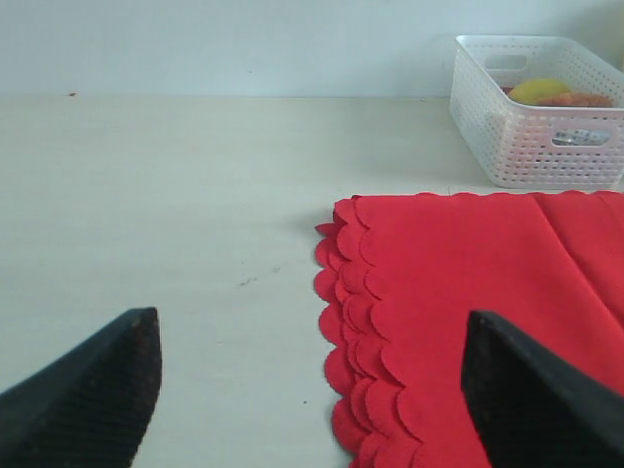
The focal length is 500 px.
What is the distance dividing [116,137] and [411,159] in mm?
320

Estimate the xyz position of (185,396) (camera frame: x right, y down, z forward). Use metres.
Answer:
(-0.073, 0.093, 0.292)

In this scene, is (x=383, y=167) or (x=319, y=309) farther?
(x=383, y=167)

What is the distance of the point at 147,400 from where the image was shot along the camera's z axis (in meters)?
0.113

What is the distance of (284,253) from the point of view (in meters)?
0.396

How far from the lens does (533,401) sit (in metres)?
0.090

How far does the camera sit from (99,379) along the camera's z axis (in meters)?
0.090

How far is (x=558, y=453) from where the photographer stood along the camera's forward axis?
8.1cm

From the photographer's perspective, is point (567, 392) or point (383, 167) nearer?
point (567, 392)

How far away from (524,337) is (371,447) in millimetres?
184

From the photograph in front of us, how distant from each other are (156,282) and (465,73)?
1.335ft

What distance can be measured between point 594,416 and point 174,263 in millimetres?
340

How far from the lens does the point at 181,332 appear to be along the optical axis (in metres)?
0.329

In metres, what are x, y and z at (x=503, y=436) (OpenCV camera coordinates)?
(0.038, 0.040, 0.102)

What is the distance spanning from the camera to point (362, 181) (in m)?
0.487

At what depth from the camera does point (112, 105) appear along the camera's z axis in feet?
1.996

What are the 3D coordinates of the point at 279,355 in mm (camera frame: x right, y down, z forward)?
(-20, 76, 317)

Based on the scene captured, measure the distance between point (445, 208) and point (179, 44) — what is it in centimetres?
38.5

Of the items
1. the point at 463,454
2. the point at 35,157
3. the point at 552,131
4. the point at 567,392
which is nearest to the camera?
the point at 567,392

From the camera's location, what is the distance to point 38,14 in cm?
57.0

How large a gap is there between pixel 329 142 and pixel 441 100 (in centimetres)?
19.6

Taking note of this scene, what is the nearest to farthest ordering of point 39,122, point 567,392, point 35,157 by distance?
point 567,392
point 35,157
point 39,122

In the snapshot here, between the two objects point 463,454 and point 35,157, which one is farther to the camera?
point 35,157
